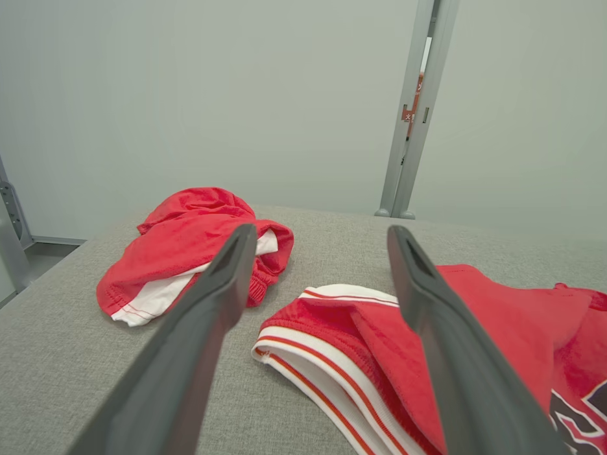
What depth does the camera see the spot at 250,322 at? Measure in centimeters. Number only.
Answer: 27.7
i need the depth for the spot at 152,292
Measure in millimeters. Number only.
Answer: 278
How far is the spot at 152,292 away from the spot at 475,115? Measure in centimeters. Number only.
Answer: 72.8
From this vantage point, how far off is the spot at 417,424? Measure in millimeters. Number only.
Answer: 172
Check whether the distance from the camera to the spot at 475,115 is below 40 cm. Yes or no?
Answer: No.
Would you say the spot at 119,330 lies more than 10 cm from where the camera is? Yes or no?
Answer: Yes.
